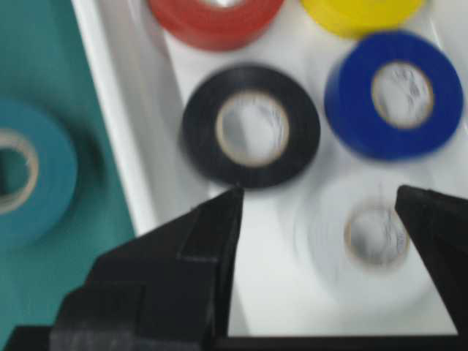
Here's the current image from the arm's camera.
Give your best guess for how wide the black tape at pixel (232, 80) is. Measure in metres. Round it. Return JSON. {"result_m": 0.07}
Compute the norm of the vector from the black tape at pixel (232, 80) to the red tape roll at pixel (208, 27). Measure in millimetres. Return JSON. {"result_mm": 31}
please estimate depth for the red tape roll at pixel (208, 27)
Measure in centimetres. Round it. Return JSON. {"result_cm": 24}
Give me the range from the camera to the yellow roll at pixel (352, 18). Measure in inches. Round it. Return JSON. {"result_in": 10}
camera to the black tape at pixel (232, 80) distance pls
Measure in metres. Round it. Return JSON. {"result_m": 0.23}
